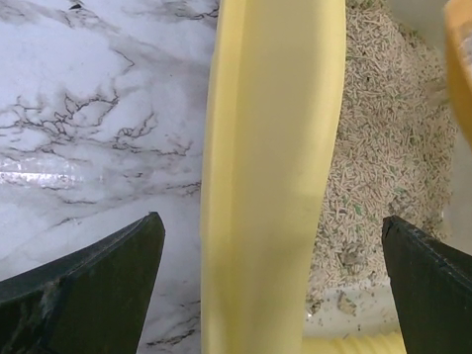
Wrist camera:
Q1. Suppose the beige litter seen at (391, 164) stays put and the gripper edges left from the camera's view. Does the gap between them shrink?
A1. No

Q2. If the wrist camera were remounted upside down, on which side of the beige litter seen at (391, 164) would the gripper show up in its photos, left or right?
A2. Right

